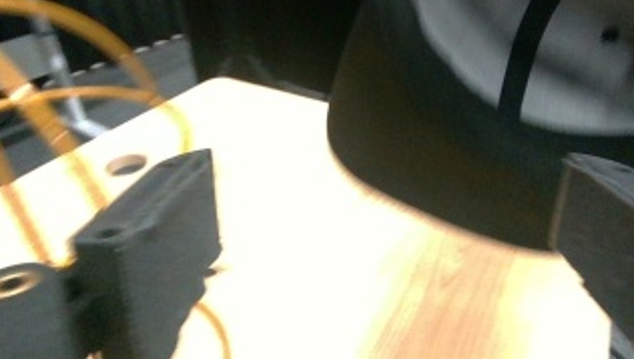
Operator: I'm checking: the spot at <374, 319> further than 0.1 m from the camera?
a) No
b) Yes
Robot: b)
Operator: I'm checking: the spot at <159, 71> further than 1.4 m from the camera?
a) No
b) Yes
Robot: b)
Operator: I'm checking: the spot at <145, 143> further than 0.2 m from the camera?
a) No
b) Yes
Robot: b)
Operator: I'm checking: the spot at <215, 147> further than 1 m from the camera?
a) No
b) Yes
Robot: a)
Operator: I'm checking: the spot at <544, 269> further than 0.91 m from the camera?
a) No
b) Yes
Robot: a)
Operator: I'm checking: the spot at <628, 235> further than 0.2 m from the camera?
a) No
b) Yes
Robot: a)
